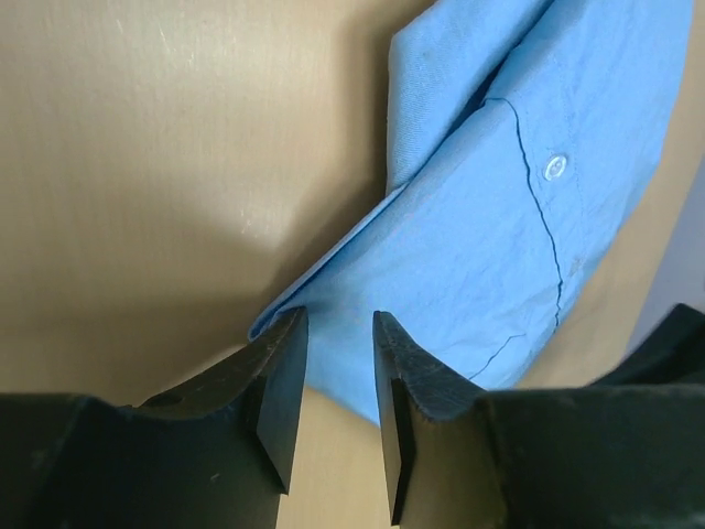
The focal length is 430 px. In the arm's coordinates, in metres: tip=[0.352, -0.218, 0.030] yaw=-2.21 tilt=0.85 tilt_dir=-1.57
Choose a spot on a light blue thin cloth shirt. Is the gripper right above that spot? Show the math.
Light blue thin cloth shirt: at (530, 105)
Spot straight below the gripper: (337, 316)
Offset right in the picture ≈ 0.083 m
Offset up in the picture ≈ 0.066 m
Picture right, in the arm's axes = (cos(yaw), sin(yaw)) = (cos(-2.21), sin(-2.21)) = (-0.597, -0.803)
Picture up, in the arm's axes = (-sin(yaw), cos(yaw)) = (0.803, -0.597)
Move = offset right × picture right + offset up × picture up = 0.083 × (-0.597, -0.803) + 0.066 × (0.803, -0.597) = (0.003, -0.106) m
Target = tip + move = (0.352, -0.218) + (0.003, -0.106) = (0.355, -0.324) m
Length of the move = √(0.003² + (-0.106)²) = 0.106 m
Lined up (within 0.02 m)? 0.106 ≥ 0.02, so no
